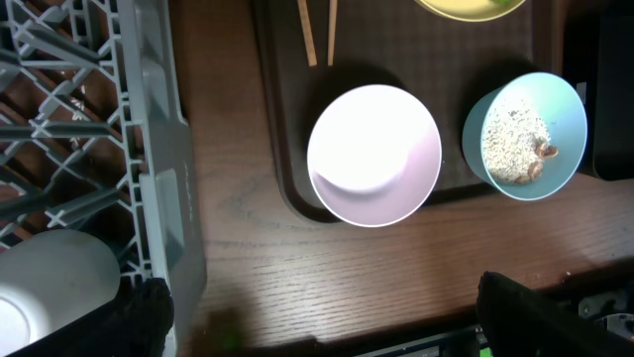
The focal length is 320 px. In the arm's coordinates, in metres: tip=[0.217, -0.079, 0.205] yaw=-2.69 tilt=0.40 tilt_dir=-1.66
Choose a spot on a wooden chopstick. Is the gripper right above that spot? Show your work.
Wooden chopstick: at (304, 18)
Spot straight below the gripper: (268, 189)
Error right in the image ≈ 0.033 m
Error up in the image ≈ 0.155 m
Image right, in the arm's axes = (cos(yaw), sin(yaw)) = (cos(-2.69), sin(-2.69)) = (-0.900, -0.436)
Image up, in the arm's axes = (-sin(yaw), cos(yaw)) = (0.436, -0.900)
Move = error right × image right + error up × image up = 0.033 × (-0.900, -0.436) + 0.155 × (0.436, -0.900) = (0.038, -0.154) m
New position = tip + move = (0.217, -0.079) + (0.038, -0.154) = (0.255, -0.233) m
Distance to move = √(0.038² + (-0.154)²) = 0.159 m
Lined up (within 0.02 m)? 0.159 ≥ 0.02, so no
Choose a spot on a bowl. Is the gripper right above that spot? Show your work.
Bowl: at (374, 152)
Spot straight below the gripper: (268, 189)
Error right in the image ≈ 0.102 m
Error up in the image ≈ 0.036 m
Image right, in the arm's axes = (cos(yaw), sin(yaw)) = (cos(-2.69), sin(-2.69)) = (-0.900, -0.436)
Image up, in the arm's axes = (-sin(yaw), cos(yaw)) = (0.436, -0.900)
Move = error right × image right + error up × image up = 0.102 × (-0.900, -0.436) + 0.036 × (0.436, -0.900) = (-0.076, -0.077) m
New position = tip + move = (0.217, -0.079) + (-0.076, -0.077) = (0.141, -0.156) m
Distance to move = √((-0.076)² + (-0.077)²) = 0.108 m
Lined up (within 0.02 m)? 0.108 ≥ 0.02, so no
